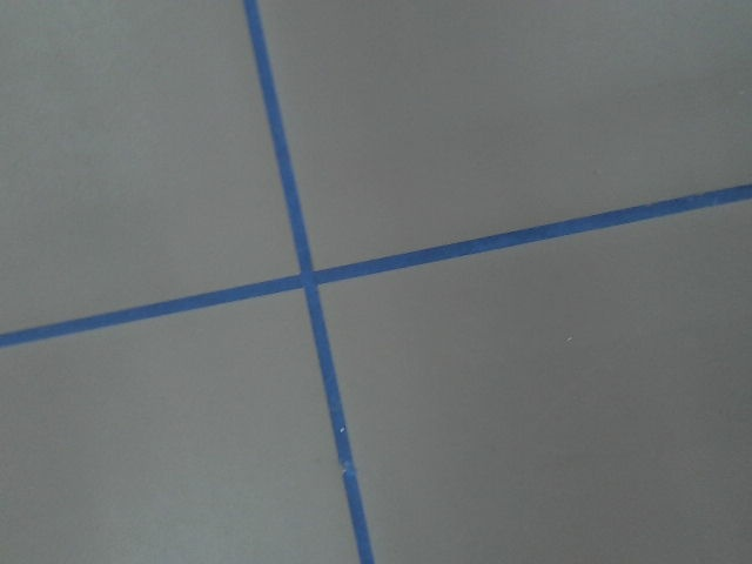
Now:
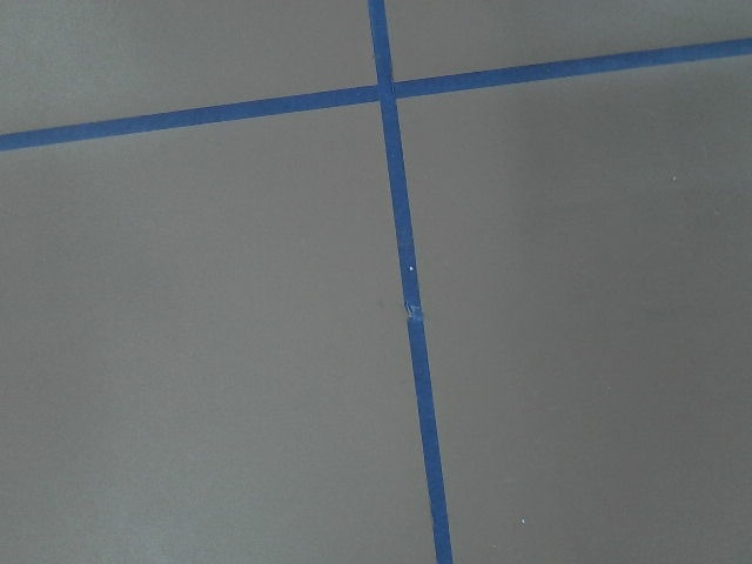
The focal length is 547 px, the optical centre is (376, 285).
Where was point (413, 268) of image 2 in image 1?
[343, 430]
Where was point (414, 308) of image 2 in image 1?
[347, 464]
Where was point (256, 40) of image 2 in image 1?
[196, 243]
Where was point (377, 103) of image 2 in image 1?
[301, 290]
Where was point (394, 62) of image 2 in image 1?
[313, 254]
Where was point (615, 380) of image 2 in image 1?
[531, 521]
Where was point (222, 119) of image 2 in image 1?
[173, 312]
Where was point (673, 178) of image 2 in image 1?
[569, 338]
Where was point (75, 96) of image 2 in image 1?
[53, 301]
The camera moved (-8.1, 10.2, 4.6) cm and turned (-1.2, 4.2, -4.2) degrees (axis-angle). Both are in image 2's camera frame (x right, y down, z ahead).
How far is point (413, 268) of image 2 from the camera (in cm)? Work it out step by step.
In image 1: (343, 430)
Lens distortion: small
Corrected for the turn = (343, 430) rotated by (1.2, -4.2, 4.2) degrees = (293, 415)
Shift in y = 415 - 268 = 147 px
Pixels from centre = 415 - 285 = 130 px
Depth = (focal length * move down - pixels from centre * move ahead) / shift = (547 * 10.2 - 130 * 4.6) / 147 = (5579.4 - 598) / 147 = 4981.4 / 147 = 33.9 cm
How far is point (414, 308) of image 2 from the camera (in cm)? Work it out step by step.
In image 1: (347, 464)
Lens distortion: small
Corrected for the turn = (347, 464) rotated by (1.2, -4.2, 4.2) degrees = (294, 449)
Shift in y = 449 - 308 = 141 px
Pixels from centre = 449 - 285 = 164 px
Depth = (focal length * move down - pixels from centre * move ahead) / shift = (547 * 10.2 - 164 * 4.6) / 141 = (5579.4 - 754.4) / 141 = 4825 / 141 = 34.2 cm
